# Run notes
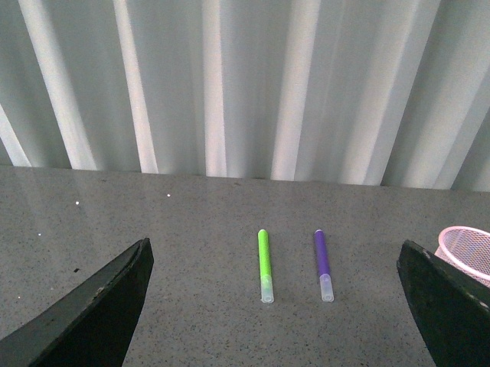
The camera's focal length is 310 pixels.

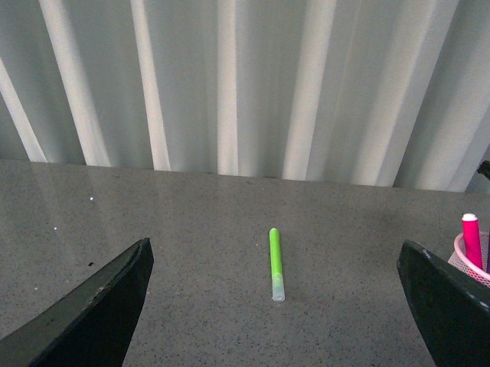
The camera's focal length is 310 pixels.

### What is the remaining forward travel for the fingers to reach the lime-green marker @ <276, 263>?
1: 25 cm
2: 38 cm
1

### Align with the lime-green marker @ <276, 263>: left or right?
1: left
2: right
2

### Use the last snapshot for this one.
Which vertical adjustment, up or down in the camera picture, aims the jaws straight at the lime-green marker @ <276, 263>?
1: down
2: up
1

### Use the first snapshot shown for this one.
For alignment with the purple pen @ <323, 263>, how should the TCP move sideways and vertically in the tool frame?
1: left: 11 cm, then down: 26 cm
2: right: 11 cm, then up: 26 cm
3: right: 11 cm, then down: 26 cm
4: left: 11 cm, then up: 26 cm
3

